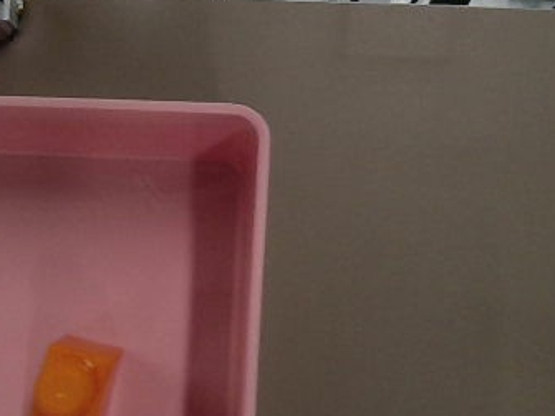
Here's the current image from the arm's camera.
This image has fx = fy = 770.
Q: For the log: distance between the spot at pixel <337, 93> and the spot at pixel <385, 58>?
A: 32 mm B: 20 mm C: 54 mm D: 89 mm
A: A
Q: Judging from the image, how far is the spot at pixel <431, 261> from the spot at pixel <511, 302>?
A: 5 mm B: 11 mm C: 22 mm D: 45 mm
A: D
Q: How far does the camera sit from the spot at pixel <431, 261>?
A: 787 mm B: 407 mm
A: B
